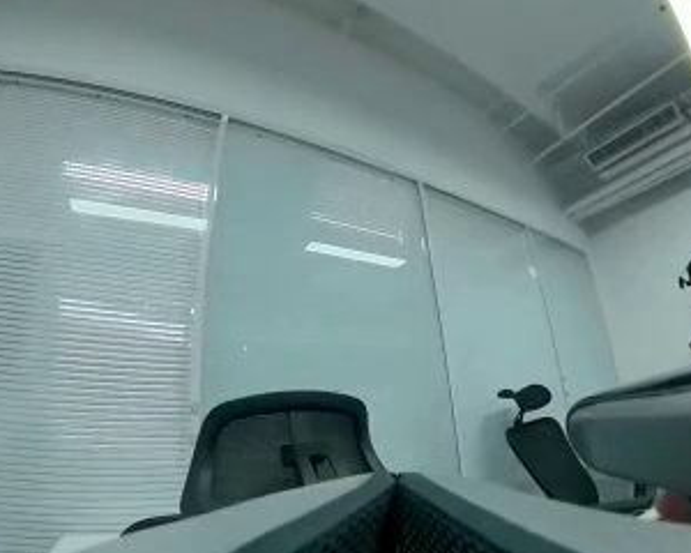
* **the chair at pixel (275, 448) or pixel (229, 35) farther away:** pixel (229, 35)
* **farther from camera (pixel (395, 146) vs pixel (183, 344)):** pixel (395, 146)
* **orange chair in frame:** no
